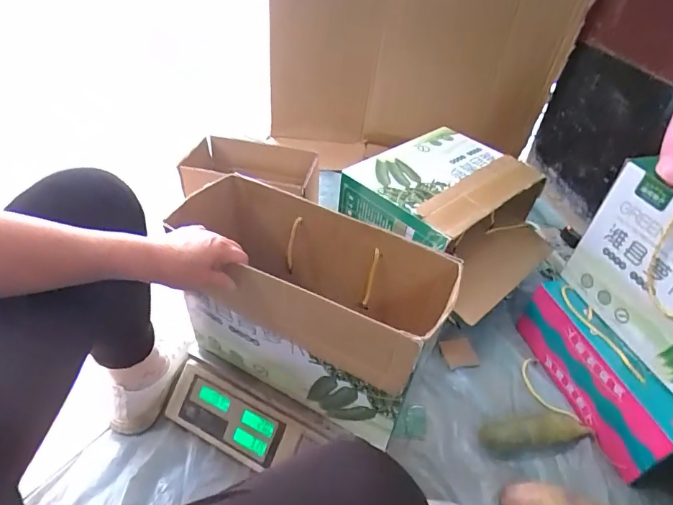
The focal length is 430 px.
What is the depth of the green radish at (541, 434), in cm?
74.2
